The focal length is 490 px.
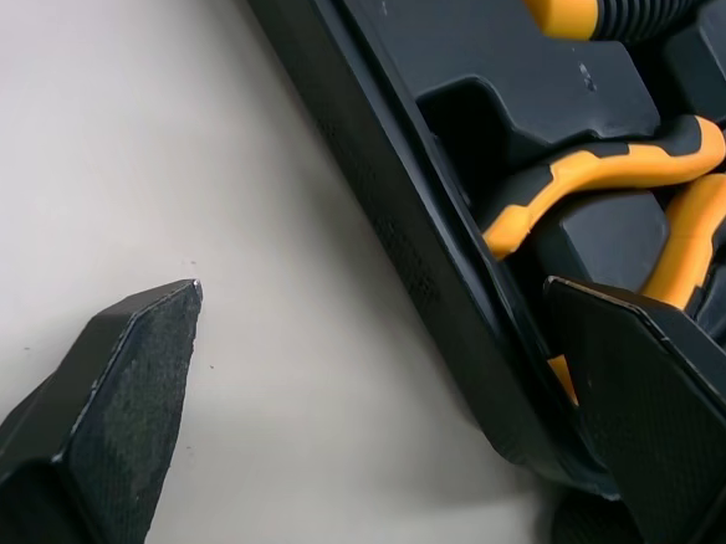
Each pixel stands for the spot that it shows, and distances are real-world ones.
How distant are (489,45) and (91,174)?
91mm

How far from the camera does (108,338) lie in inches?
2.62

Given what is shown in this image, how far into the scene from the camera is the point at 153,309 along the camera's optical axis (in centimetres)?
7.6

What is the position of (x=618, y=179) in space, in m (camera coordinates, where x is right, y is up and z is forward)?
(0.061, 0.022, 0.117)

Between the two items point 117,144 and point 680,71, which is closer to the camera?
point 117,144

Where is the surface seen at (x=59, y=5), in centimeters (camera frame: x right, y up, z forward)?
(-6.8, 5.9, 10.7)

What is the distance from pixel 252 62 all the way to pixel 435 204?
6.3 cm

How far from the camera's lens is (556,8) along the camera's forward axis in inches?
4.69

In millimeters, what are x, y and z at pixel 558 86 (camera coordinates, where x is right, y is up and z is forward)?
(46, 44, 115)

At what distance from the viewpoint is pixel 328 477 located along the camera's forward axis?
0.104m

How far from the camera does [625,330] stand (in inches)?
2.87

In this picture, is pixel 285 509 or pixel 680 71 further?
pixel 680 71

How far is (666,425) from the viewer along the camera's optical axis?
6.5 centimetres

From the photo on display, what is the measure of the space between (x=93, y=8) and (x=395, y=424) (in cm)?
11.7

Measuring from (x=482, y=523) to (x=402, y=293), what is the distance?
5.8 cm

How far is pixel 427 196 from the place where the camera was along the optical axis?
0.294 feet

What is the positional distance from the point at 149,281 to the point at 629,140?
119 millimetres

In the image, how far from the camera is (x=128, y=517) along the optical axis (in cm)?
6.5

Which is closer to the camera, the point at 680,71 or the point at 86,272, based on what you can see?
the point at 86,272

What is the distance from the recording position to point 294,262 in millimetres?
111

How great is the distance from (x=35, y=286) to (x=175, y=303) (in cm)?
3.1
